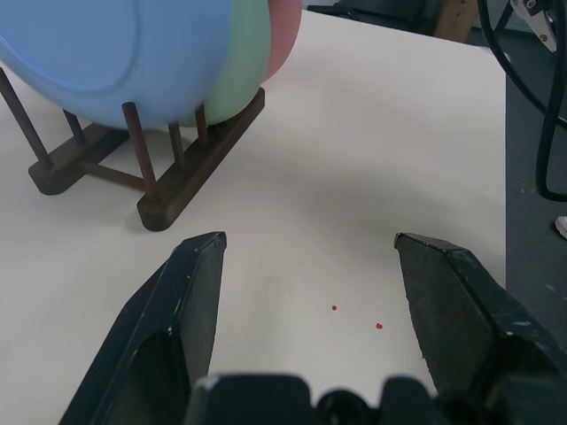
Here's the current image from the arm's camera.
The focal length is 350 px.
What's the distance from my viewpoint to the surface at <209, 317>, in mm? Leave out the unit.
79
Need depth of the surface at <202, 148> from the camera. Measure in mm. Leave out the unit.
299
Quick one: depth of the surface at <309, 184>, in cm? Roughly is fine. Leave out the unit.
31
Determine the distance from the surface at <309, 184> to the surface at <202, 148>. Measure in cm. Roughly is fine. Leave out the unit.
10
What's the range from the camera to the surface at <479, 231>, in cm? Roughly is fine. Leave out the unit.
28
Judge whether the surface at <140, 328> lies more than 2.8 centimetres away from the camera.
Yes
